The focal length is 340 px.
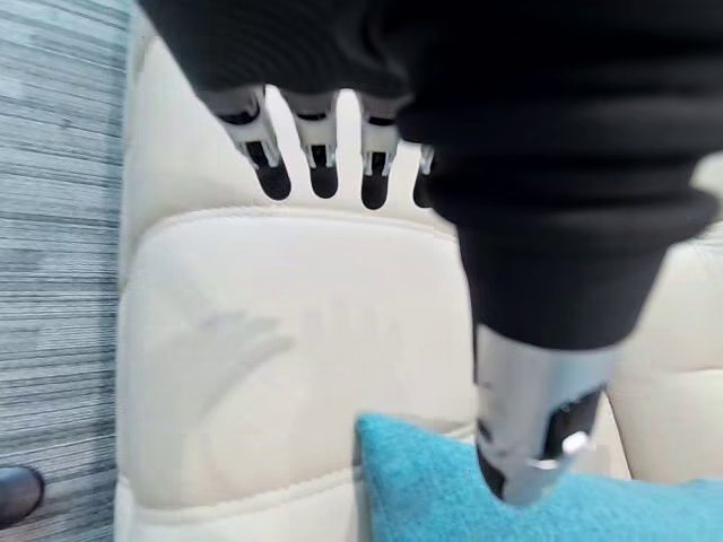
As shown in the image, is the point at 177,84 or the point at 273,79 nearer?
the point at 273,79

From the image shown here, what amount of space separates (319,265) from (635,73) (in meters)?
0.20

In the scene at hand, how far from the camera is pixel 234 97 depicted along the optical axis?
0.08 m

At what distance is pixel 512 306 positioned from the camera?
52 mm

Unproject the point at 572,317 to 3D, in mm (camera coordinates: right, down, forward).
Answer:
(29, 5, 49)

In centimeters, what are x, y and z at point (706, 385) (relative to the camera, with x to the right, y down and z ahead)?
(42.3, 13.0, 42.5)

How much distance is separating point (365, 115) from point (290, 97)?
2.7 centimetres

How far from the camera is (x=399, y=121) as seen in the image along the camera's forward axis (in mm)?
48

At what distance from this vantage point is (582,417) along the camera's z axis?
0.199ft

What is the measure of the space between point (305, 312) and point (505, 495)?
15.1 centimetres

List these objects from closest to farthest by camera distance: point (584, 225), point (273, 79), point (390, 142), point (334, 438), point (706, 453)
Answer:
point (584, 225)
point (273, 79)
point (390, 142)
point (334, 438)
point (706, 453)

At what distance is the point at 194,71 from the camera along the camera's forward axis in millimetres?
64

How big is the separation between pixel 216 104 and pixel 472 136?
7.0 cm

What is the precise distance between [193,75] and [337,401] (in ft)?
0.57

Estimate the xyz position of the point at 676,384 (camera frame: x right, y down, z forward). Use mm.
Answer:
(395, 132, 439)

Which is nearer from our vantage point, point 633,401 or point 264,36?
point 264,36

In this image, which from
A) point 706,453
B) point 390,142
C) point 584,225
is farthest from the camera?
point 706,453

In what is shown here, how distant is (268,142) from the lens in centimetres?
11.7

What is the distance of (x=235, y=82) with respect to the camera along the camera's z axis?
66 millimetres

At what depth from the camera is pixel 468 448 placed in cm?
20.4

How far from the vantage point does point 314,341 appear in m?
0.20

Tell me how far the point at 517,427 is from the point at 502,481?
19 millimetres

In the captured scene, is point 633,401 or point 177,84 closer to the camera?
point 177,84
